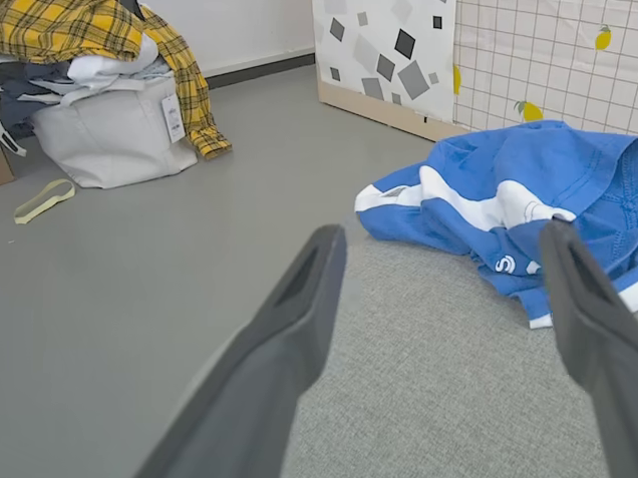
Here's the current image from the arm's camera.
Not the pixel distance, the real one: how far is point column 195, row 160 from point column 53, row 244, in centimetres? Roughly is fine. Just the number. 40
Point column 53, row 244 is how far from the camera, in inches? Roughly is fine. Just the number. 45
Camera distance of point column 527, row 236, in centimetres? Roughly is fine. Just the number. 28
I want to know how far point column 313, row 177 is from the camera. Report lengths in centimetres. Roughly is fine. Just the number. 127
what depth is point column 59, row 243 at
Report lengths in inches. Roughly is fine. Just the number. 45
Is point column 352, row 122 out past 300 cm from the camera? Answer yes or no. No.
